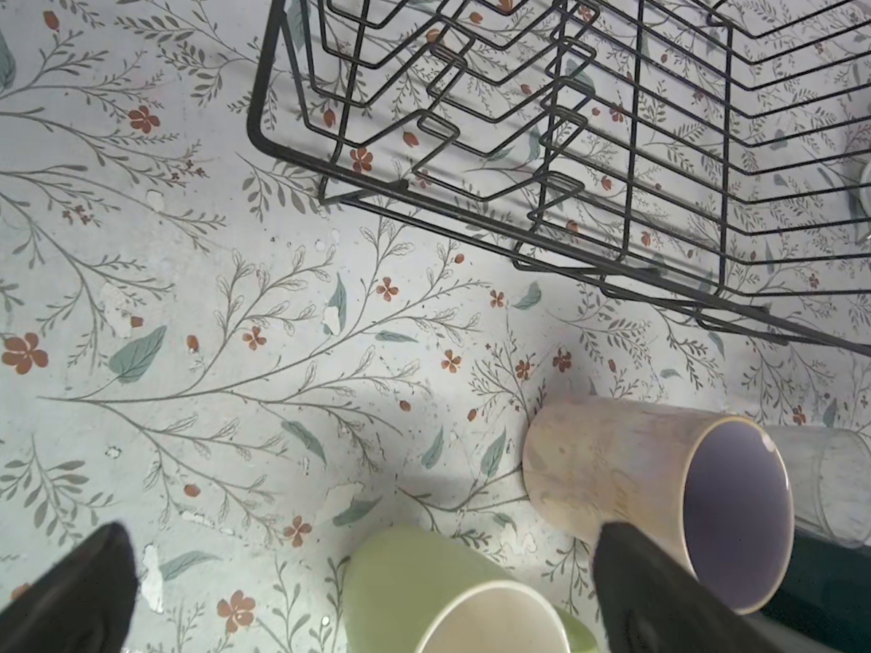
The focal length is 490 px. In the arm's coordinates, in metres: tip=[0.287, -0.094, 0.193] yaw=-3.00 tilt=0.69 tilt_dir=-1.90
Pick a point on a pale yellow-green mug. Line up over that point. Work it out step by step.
Pale yellow-green mug: pixel (458, 642)
Going straight down, the gripper lands at: (242, 419)
Gap right in the picture ~ 0.105 m
Gap up in the picture ~ -0.103 m
Picture right, in the arm's axes = (cos(yaw), sin(yaw)) = (cos(-3.00), sin(-3.00)) = (-0.990, -0.141)
Picture up, in the arm's axes = (-sin(yaw), cos(yaw)) = (0.141, -0.990)
Move = gap right * picture right + gap up * picture up = 0.105 * (-0.990, -0.141) + (-0.103) * (0.141, -0.990) = (-0.118, 0.087) m
New position = tip + move = (0.287, -0.094) + (-0.118, 0.087) = (0.169, -0.007) m
Distance to move = sqrt((-0.118)**2 + 0.087**2) = 0.147 m
Lined up before moving (within 0.02 m)? 0.147 >= 0.02, so no
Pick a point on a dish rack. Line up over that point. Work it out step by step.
Dish rack: pixel (595, 44)
Going straight down, the gripper lands at: (242, 419)
Gap right in the picture ~ 0.276 m
Gap up in the picture ~ 0.270 m
Picture right, in the arm's axes = (cos(yaw), sin(yaw)) = (cos(-3.00), sin(-3.00)) = (-0.990, -0.141)
Picture up, in the arm's axes = (-sin(yaw), cos(yaw)) = (0.141, -0.990)
Move = gap right * picture right + gap up * picture up = 0.276 * (-0.990, -0.141) + 0.270 * (0.141, -0.990) = (-0.235, -0.306) m
New position = tip + move = (0.287, -0.094) + (-0.235, -0.306) = (0.052, -0.400) m
Distance to move = sqrt((-0.235)**2 + (-0.306)**2) = 0.386 m
Lined up before moving (within 0.02 m)? 0.386 >= 0.02, so no
